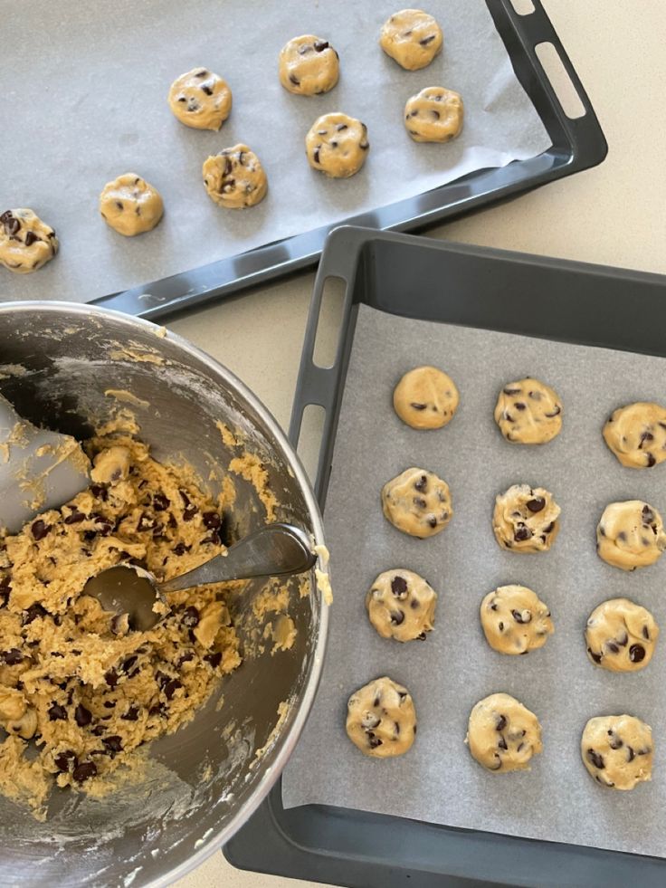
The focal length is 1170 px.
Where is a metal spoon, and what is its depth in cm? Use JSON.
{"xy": [219, 568], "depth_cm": 66.9}
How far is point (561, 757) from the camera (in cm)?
80.4
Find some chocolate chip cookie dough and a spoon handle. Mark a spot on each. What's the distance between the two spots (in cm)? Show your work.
Chocolate chip cookie dough: pixel (617, 750), depth ≈ 78.4 cm
Spoon handle: pixel (252, 559), depth ≈ 65.7 cm
Offset in the image plane ≈ 27.4 cm
Depth offset = 78.4 − 65.7 = 12.7 cm
Total distance = √(offset in the image plane² + depth offset²) = √(27.4² + 12.7²) = 30.2 cm
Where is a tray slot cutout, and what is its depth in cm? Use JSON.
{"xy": [329, 321], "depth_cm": 85.2}
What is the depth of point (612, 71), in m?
0.901
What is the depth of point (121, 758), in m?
0.719
